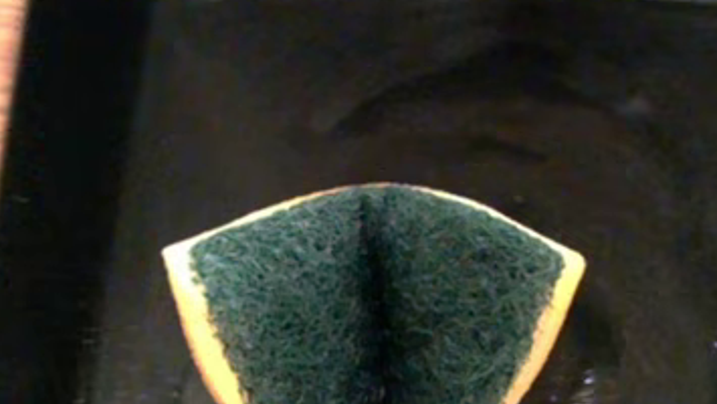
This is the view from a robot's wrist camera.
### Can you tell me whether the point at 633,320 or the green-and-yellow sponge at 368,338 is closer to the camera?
The green-and-yellow sponge at 368,338

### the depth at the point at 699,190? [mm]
164 mm

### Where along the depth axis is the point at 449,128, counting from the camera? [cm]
17.6 cm

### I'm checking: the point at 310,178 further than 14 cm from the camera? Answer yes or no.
Yes

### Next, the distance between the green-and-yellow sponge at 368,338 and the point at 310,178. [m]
0.101 m

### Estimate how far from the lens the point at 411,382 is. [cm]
7.9 cm

